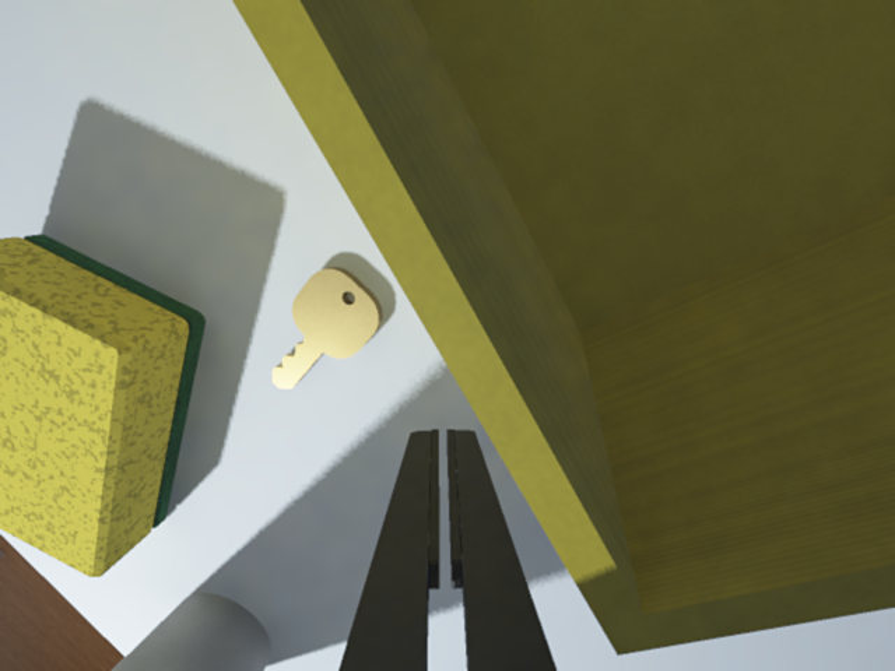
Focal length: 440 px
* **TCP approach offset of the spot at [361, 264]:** 3.2 cm
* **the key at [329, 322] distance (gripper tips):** 4.9 cm
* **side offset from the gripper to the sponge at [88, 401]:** Left 9.7 cm
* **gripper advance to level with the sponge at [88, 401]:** 1.8 cm
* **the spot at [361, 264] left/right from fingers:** Left 2.2 cm
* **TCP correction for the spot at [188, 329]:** Left 7.7 cm and up 1.6 cm
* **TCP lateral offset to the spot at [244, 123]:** Left 5.2 cm
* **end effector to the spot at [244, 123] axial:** 4.0 cm
